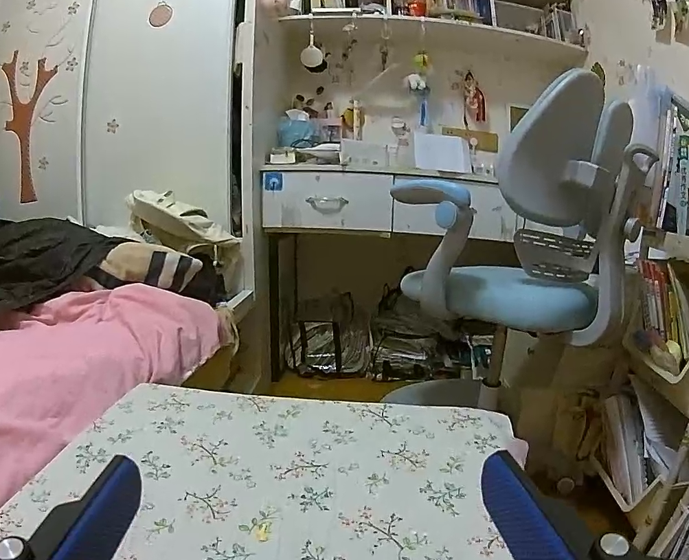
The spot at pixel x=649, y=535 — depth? 23.5 inches
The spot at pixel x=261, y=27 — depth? 46.6 inches
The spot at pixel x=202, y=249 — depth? 44.7 inches
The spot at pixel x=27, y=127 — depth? 48.1 inches
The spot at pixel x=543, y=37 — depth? 53.0 inches
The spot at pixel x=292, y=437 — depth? 17.9 inches
